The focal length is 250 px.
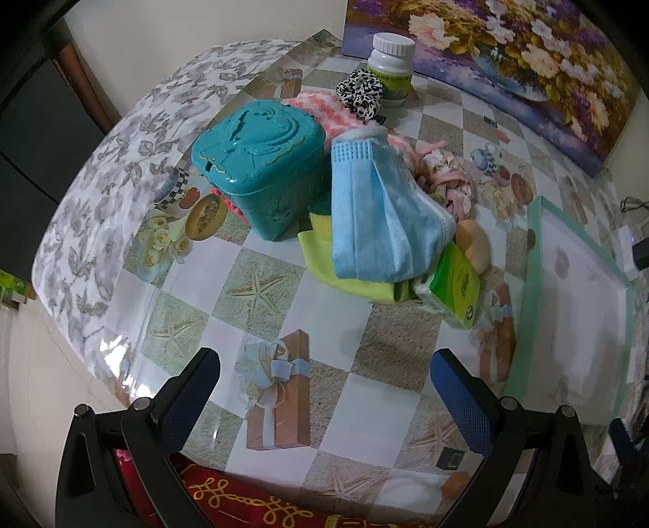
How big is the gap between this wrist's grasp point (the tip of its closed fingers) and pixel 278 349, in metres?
0.067

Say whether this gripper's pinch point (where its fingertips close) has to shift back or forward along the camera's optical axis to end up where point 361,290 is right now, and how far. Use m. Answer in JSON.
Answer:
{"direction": "forward", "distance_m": 0.023}

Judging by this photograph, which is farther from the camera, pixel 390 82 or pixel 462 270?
pixel 390 82

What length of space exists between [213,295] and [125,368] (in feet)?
0.418

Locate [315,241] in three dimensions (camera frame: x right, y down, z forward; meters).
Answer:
(-0.006, -0.027, 0.183)

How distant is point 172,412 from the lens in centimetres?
6.1

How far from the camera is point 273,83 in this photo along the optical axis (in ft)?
0.901

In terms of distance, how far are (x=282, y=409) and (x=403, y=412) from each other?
94 millimetres

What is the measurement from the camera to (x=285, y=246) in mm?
210

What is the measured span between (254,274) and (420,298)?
13.2 cm

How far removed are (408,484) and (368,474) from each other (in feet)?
0.122

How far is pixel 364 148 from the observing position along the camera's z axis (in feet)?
0.381

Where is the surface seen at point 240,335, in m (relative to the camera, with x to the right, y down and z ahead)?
(-0.067, 0.046, 0.188)

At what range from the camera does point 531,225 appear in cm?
20.1

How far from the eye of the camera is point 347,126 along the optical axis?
21.6 cm

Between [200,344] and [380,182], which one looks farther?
[200,344]

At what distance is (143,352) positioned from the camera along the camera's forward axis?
18.2 centimetres

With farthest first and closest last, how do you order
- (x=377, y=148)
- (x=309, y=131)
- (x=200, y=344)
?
(x=200, y=344), (x=309, y=131), (x=377, y=148)

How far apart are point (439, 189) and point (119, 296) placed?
0.328m

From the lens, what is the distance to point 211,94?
293mm

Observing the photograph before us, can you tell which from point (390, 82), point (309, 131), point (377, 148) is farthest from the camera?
point (390, 82)

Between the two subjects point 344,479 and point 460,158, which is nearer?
point 344,479

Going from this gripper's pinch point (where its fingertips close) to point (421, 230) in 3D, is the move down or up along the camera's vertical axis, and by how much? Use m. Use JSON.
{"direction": "up", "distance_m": 0.062}

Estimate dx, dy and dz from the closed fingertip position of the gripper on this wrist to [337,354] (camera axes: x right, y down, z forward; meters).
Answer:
(0.011, 0.023, 0.052)

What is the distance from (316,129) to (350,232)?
78 millimetres

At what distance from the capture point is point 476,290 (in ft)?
0.566

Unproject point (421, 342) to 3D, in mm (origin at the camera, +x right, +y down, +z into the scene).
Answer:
(79, 51, 185)
